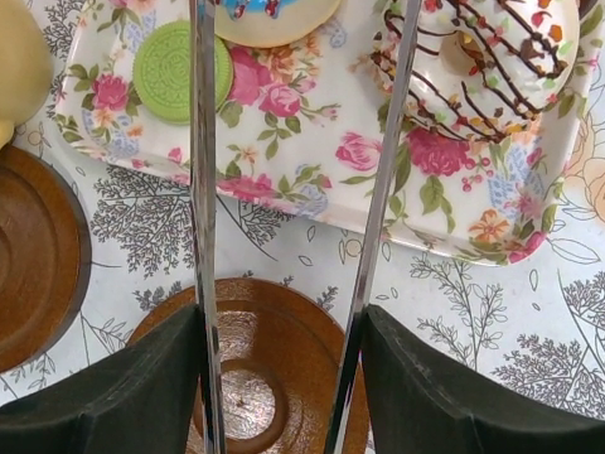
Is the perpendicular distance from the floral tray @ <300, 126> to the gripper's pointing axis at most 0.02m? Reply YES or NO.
YES.
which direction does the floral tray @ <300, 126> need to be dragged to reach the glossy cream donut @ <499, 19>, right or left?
Right.
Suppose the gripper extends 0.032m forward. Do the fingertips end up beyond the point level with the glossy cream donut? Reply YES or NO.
NO.
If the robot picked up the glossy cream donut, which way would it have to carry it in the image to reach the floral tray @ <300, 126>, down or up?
Down.
